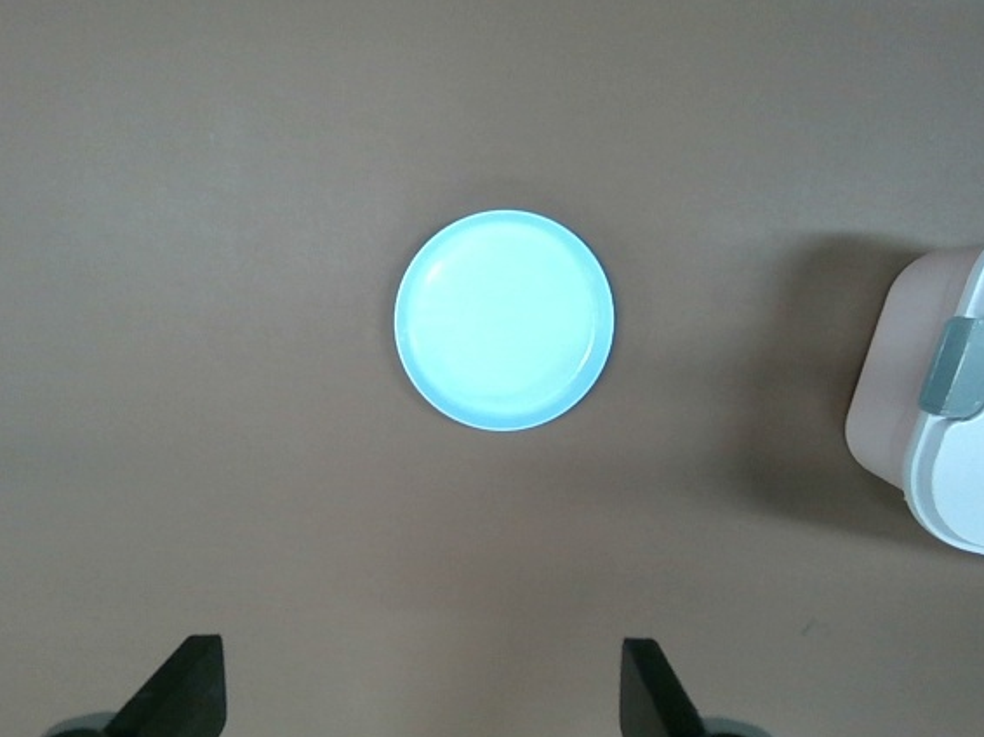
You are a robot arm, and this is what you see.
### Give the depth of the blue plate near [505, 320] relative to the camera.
58.2 cm

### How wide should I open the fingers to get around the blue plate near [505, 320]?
18.8 cm

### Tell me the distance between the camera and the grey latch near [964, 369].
43.3 cm

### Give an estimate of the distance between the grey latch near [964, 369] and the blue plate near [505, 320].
32.9 cm

